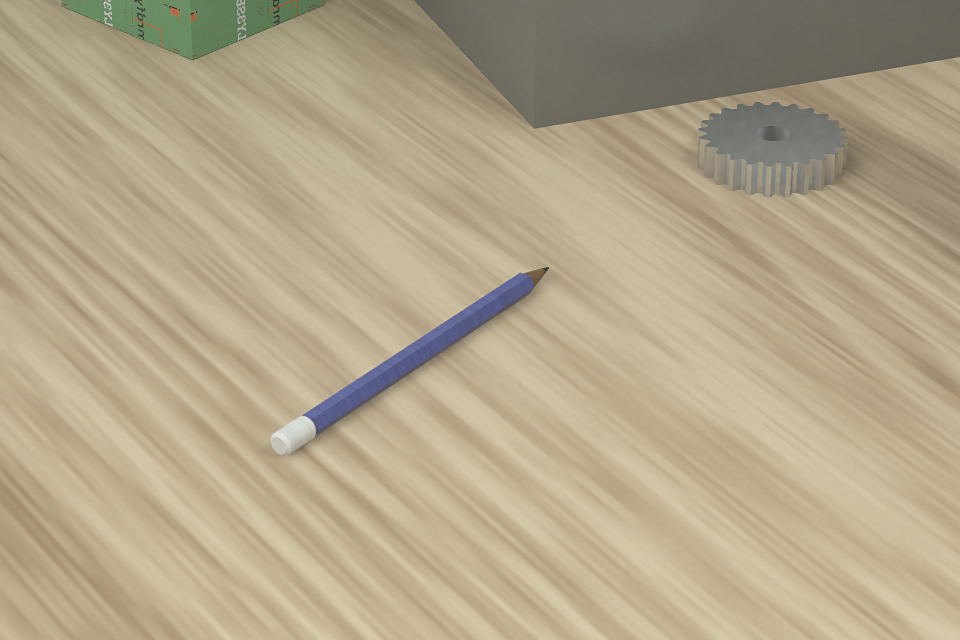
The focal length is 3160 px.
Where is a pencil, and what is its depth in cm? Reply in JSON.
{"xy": [403, 363], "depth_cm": 93.8}
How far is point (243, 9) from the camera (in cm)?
115.1
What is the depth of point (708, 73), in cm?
110.9
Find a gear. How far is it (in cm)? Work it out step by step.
Location: (772, 149)
Edges: (698, 145), (846, 154)
Size in pixels = sqrt((846 - 698)**2 + (154 - 145)**2) = 148 px
True size ~ 4.9 cm
Distance from the camera = focal length * true size / size in pixels = 3160 * 4.9 / 148 = 104.6 cm
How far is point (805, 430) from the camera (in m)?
0.92
